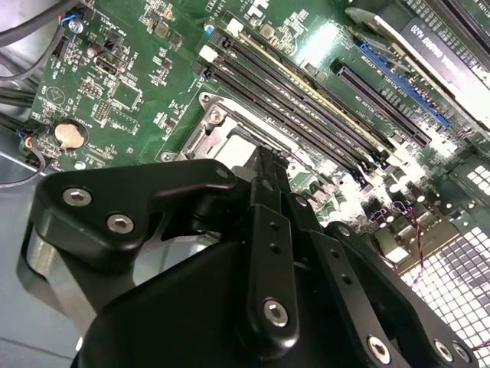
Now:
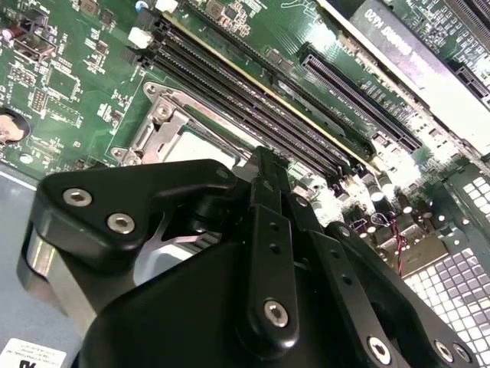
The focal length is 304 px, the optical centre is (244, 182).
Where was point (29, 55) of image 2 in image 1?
[107, 70]
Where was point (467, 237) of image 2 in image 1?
[474, 218]
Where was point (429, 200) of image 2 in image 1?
[437, 191]
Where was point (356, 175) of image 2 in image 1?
[378, 169]
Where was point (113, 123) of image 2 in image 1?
[167, 129]
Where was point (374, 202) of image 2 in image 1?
[391, 194]
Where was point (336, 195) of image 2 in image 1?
[362, 187]
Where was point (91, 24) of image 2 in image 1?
[160, 44]
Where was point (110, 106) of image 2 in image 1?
[166, 114]
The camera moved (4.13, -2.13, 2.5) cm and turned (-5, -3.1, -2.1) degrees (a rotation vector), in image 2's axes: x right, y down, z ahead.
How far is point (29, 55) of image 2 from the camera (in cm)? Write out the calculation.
Same point in image 1: (107, 70)
Lens distortion: small
With the camera's turn undone = (107, 70) rotated by (5, 3.1, 2.1) degrees = (126, 37)
Parallax in x = 126 - 29 = 97 px
Pixels from centre = 126 - 244 = -118 px
Depth = (focal length * move right - pixels from centre * move ahead) / parallax = (304 * 4.13 - (-118) * 2.5) / 97 = (1255.52 - (-295)) / 97 = 1550.52 / 97 = 16.0 cm
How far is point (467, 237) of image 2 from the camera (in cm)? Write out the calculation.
Same point in image 1: (474, 218)
Lens distortion: small
With the camera's turn undone = (474, 218) rotated by (5, 3.1, 2.1) degrees = (498, 201)
Parallax in y = 201 - 237 = -36 px
Pixels from centre = 201 - 182 = 19 px
Depth = (focal length * move down - pixels from centre * move ahead) / parallax = (304 * (-2.13) - 19 * 2.5) / (-36) = (-647.52 - 47.5) / (-36) = -695.02 / (-36) = 19.3 cm
